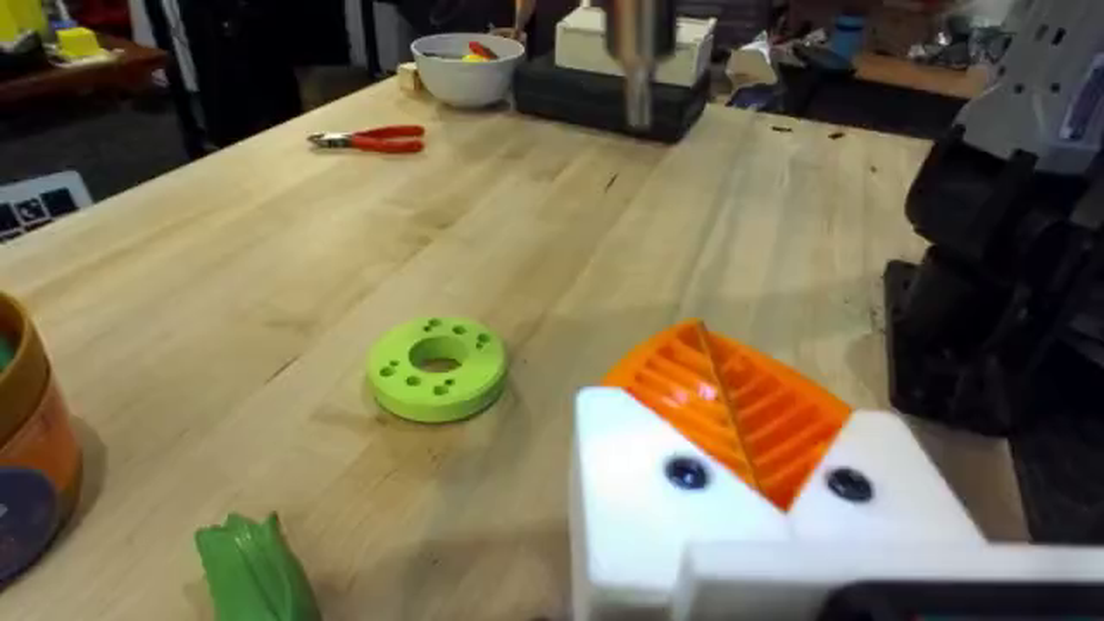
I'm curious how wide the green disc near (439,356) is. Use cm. 8.8 cm
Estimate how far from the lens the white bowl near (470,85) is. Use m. 0.817 m
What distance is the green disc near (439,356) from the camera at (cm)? 42.6 cm
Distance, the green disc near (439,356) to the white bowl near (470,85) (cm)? 51.1 cm
